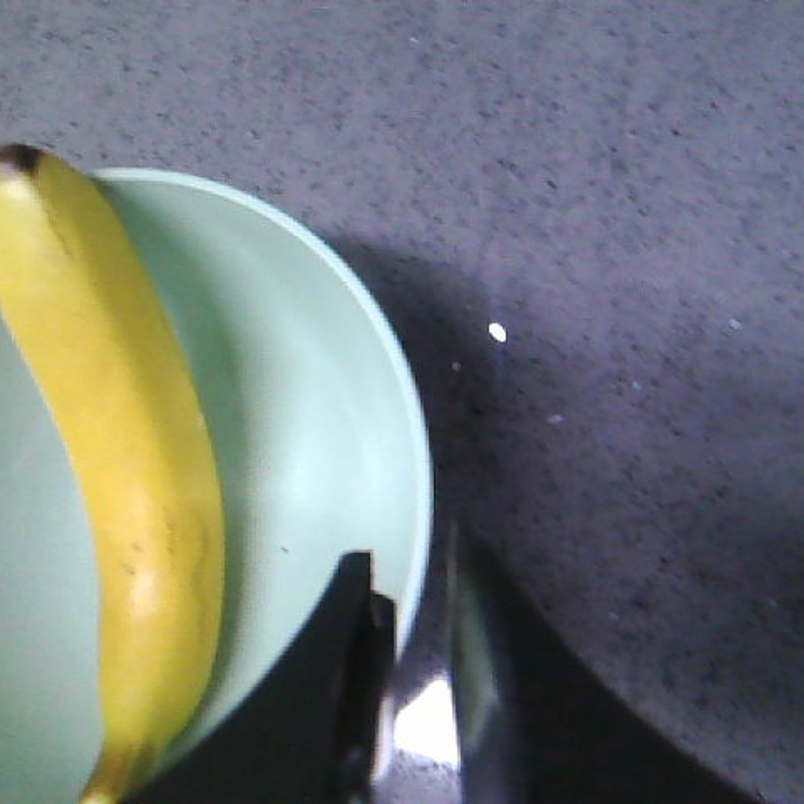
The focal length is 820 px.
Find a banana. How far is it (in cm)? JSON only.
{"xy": [69, 285], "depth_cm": 22.4}
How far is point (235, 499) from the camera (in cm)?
30.1
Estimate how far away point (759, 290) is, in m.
0.296
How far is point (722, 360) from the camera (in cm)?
29.2
